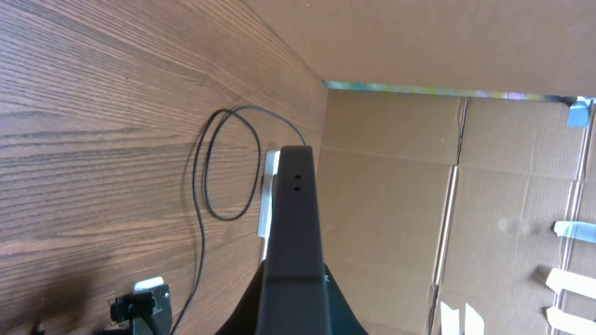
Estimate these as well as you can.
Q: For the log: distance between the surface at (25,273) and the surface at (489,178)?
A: around 102.2 centimetres
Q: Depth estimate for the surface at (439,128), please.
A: around 94.0 centimetres
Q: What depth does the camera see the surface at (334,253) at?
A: around 105.1 centimetres
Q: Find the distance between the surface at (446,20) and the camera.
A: around 51.5 centimetres
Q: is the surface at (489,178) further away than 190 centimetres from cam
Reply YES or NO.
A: NO
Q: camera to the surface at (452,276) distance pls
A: around 91.9 centimetres
